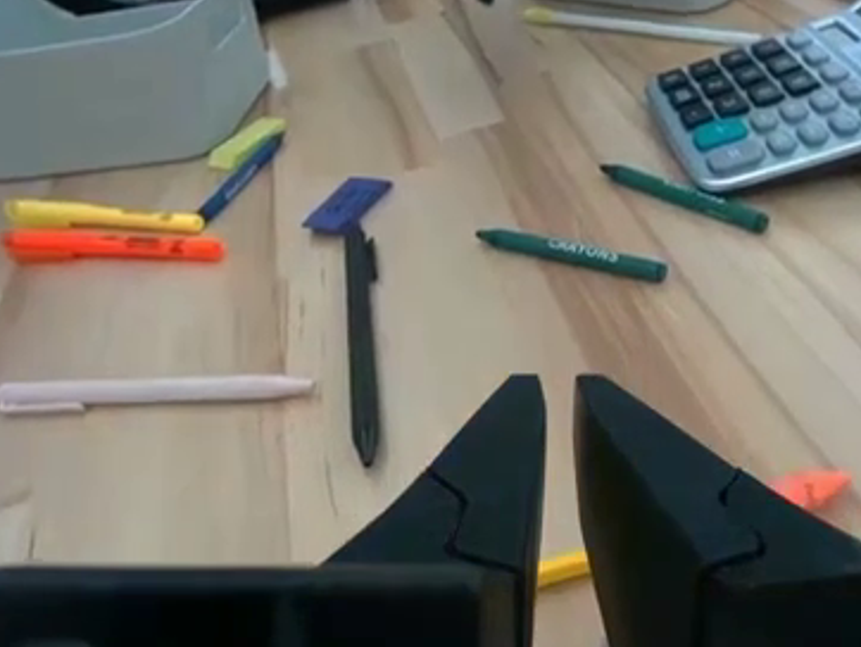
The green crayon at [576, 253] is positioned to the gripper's right.
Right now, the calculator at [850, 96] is 30 centimeters from the gripper tips.
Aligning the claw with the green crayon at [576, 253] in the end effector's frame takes 2 centimeters to the right and 5 centimeters down.
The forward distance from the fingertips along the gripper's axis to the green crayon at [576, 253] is 21 centimeters.
